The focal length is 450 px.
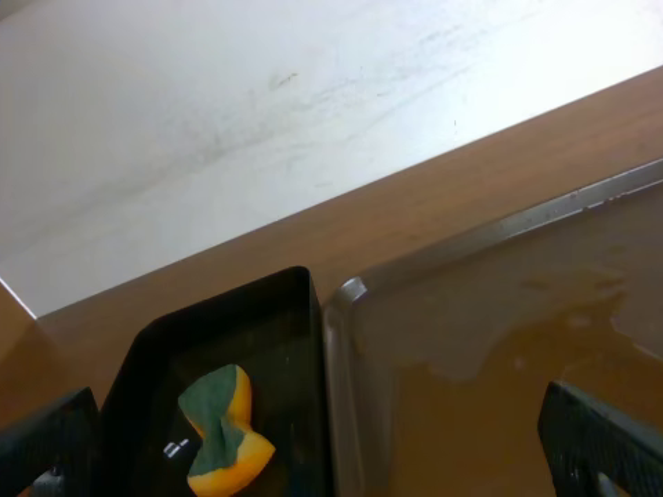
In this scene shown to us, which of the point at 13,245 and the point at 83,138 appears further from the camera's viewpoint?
the point at 13,245

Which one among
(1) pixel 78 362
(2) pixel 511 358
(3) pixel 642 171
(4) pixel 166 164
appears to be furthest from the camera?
(4) pixel 166 164

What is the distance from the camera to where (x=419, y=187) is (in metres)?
0.554

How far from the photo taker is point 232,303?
16.95 inches

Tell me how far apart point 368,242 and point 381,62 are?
0.228 metres

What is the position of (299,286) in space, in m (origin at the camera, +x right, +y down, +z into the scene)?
(-0.031, 0.036, 0.427)

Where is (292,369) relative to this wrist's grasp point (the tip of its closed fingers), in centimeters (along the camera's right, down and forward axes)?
(-3.0, 6.4, 27.0)

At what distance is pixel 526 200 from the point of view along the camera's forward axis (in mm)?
436

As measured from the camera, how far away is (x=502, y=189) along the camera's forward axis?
472 mm

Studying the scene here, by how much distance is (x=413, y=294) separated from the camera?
383 mm

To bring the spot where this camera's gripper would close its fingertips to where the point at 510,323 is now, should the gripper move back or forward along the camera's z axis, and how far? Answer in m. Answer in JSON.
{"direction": "forward", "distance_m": 0.221}

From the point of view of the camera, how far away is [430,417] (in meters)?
0.279

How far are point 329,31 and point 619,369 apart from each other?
1.497 ft

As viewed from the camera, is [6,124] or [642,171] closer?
[642,171]

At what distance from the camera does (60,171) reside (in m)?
0.606

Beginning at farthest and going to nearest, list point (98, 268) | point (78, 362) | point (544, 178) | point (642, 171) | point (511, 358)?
1. point (98, 268)
2. point (78, 362)
3. point (544, 178)
4. point (642, 171)
5. point (511, 358)

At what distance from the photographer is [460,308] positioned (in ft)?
1.142

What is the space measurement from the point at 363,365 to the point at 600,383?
0.503ft

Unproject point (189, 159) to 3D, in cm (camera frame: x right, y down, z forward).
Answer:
(-19.1, -12.0, 60.1)

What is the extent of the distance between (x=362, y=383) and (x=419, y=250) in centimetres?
15.2

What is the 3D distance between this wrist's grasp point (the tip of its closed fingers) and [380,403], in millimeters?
222

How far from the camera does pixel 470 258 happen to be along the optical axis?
0.395 m

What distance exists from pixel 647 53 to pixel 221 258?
600 millimetres

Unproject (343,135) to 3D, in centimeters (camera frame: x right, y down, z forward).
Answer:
(1.5, -14.8, 59.0)

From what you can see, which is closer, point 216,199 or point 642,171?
point 642,171

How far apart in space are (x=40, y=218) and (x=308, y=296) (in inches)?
19.07

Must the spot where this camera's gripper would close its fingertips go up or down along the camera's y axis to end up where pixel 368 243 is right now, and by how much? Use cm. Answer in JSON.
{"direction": "up", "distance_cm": 3.9}
